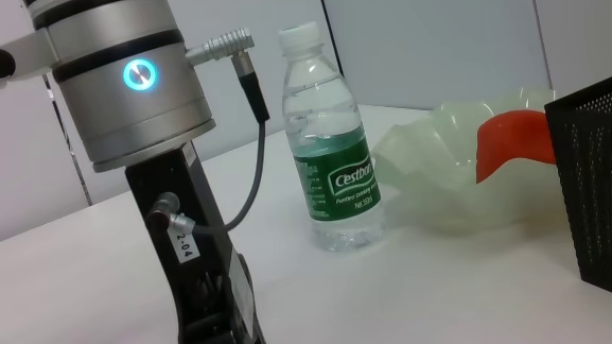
The bottle — how wide is it in reality? [millimeters]
Answer:
59 millimetres
Length of the bottle (longest side)? [millimeters]
Answer:
176 millimetres
Distance, the bottle @ (329, 141) to the orange @ (514, 141)? [millimeters]
Answer:
137 millimetres
